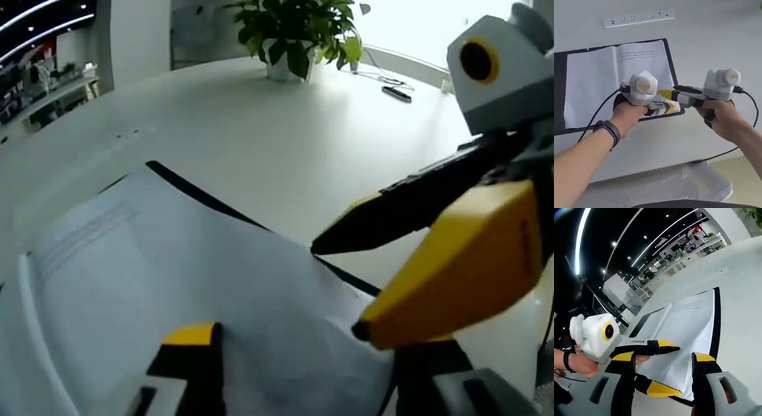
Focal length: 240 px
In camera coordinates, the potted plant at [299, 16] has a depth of 45 centimetres.
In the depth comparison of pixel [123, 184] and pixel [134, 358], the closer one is pixel [134, 358].
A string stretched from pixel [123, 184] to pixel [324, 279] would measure 23 centimetres.
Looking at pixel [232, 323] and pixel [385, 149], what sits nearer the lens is pixel [232, 323].
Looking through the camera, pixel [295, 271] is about 15 centimetres away.
